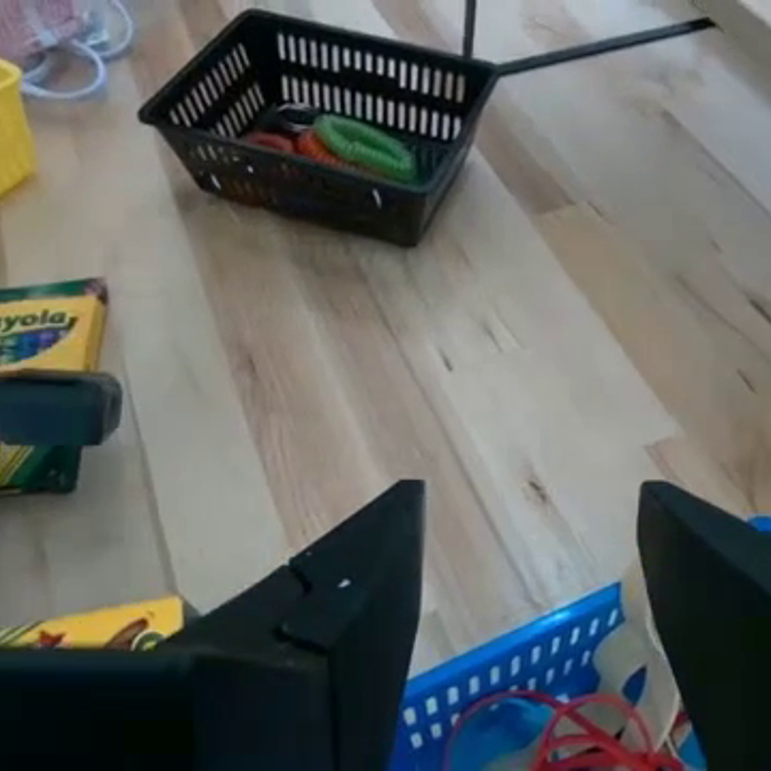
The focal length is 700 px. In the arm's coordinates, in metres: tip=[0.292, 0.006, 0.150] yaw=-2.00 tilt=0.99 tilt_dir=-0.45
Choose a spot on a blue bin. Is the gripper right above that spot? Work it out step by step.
Blue bin: pixel (510, 684)
Spot straight below the gripper: (491, 684)
Error right in the picture: about 0.007 m
Error up in the picture: about 0.003 m
Picture right, in the arm's axes = (cos(yaw), sin(yaw)) = (cos(-2.00), sin(-2.00)) = (-0.416, -0.909)
Picture up, in the arm's axes = (-sin(yaw), cos(yaw)) = (0.909, -0.416)
Move = error right * picture right + error up * picture up = 0.007 * (-0.416, -0.909) + 0.003 * (0.909, -0.416) = (0.000, -0.008) m
Target = tip + move = (0.292, 0.006) + (0.000, -0.008) = (0.292, -0.002) m
Length of the move = sqrt(0.000^2 + (-0.008)^2) = 0.008 m
Lined up (within 0.02 m)? 0.008 < 0.02, so yes
